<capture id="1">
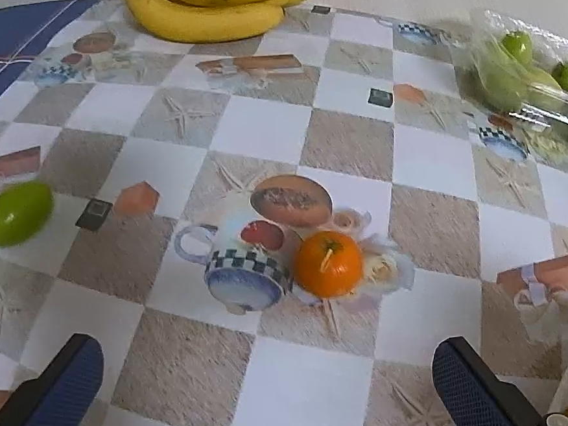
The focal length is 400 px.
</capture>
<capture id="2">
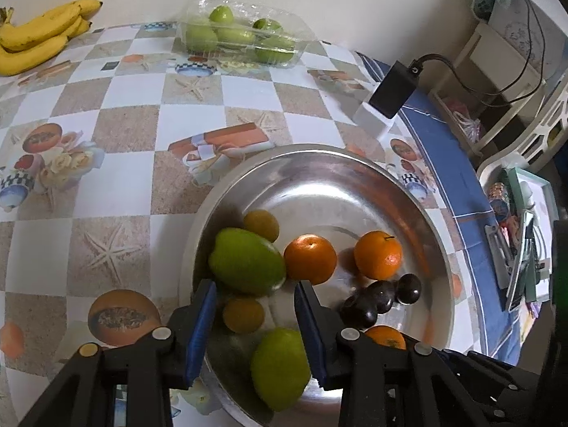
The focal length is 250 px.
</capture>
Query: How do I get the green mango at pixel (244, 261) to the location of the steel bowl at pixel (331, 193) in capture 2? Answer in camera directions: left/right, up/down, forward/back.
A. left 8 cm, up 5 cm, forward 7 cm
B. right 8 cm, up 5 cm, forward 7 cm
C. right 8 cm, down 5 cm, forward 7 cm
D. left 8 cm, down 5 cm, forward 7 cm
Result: B
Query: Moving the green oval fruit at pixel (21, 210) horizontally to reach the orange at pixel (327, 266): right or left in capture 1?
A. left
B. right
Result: B
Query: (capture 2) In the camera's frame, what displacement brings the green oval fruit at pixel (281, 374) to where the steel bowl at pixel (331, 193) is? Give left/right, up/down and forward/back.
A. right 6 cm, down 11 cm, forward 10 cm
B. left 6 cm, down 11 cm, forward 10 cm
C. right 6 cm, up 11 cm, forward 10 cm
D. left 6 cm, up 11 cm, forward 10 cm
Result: C
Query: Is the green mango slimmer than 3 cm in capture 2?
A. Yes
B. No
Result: B
